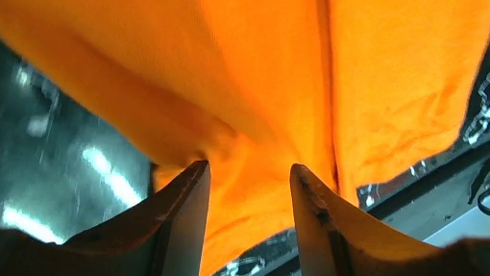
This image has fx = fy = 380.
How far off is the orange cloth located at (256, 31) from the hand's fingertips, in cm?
5.4
